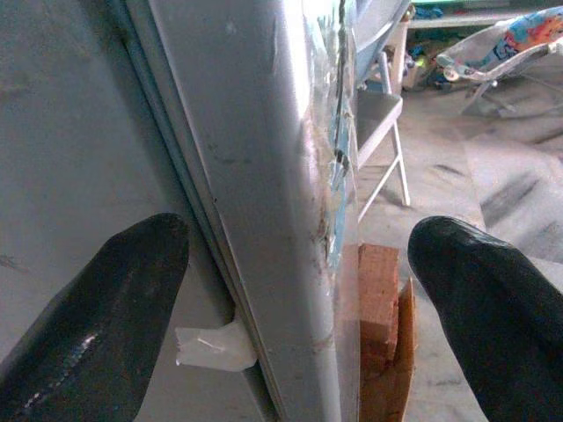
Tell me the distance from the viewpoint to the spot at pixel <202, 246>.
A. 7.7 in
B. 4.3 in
B. 4.3 in
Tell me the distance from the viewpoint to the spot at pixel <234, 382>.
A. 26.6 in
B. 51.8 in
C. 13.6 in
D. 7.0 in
D. 7.0 in
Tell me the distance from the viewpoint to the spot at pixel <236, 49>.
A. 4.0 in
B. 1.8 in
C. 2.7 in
C. 2.7 in
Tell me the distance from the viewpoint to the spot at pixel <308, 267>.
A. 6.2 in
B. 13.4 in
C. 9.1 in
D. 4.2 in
D. 4.2 in
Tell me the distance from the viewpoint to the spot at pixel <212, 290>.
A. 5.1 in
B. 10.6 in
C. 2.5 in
A. 5.1 in
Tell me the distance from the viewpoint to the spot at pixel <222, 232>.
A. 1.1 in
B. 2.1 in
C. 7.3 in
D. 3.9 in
D. 3.9 in
